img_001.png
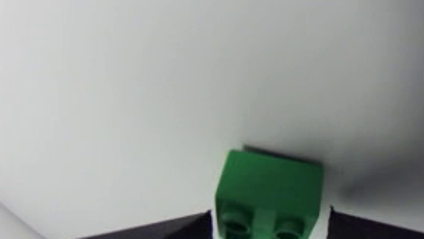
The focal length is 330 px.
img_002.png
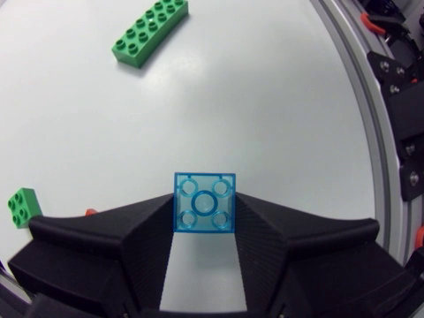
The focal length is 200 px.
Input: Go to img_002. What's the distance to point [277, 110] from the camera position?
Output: About 16.8 cm from the camera.
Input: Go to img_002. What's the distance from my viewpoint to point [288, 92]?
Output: I'd estimate 17.2 cm.
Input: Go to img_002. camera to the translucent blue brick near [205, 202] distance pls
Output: The translucent blue brick near [205, 202] sits about 9.8 cm away.
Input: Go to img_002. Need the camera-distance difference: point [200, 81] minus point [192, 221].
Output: It's 7.1 cm deeper.
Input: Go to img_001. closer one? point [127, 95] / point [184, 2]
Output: point [184, 2]
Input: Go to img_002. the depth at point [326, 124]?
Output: It's about 16.9 cm away.
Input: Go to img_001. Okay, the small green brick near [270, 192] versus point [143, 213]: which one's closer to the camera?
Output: That's the small green brick near [270, 192].
